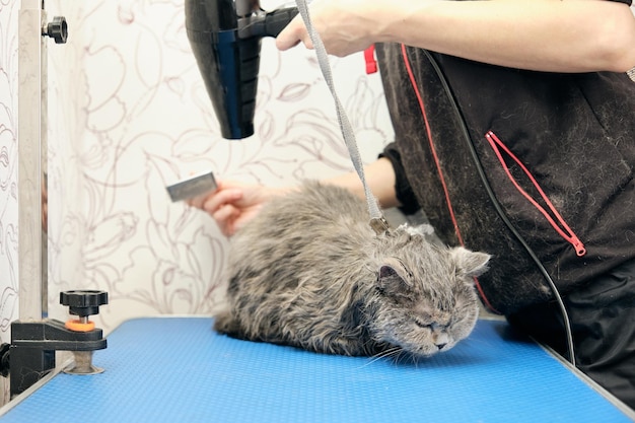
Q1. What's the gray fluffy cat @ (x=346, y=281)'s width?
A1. 0.6 feet

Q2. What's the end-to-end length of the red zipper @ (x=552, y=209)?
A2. 0.6 feet

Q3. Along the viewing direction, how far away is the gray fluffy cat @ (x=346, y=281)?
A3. 4.2 feet

